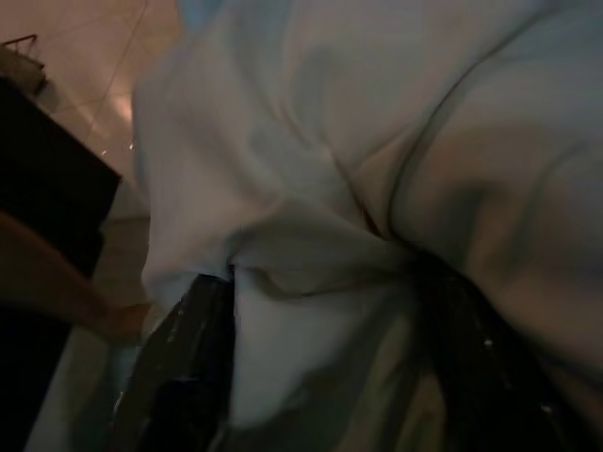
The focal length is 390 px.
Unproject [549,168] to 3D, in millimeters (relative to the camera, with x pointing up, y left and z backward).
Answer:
(9, -38, -60)

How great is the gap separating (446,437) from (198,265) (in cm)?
6.4

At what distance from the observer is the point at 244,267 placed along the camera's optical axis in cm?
8.6

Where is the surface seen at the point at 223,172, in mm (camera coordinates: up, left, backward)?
(12, 19, -92)

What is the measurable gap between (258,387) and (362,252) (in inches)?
1.40

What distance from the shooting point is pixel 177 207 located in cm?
9.8

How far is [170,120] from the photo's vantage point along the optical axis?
0.113 metres

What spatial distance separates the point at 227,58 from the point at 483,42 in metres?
0.067

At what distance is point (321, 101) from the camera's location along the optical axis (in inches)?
3.71

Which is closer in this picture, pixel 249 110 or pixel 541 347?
pixel 541 347

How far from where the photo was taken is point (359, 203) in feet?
0.287

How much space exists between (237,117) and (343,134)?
2.7cm

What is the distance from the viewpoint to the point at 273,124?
0.093 metres

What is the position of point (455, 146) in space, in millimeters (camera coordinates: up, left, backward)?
(15, -28, -71)

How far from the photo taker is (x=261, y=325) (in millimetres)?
81

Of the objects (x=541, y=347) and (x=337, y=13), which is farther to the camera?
(x=337, y=13)

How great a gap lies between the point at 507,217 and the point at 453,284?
0.068ft

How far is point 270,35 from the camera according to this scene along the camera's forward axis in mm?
109

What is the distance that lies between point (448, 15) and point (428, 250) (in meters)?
0.052

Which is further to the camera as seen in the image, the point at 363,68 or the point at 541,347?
the point at 363,68

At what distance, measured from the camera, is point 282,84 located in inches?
3.87
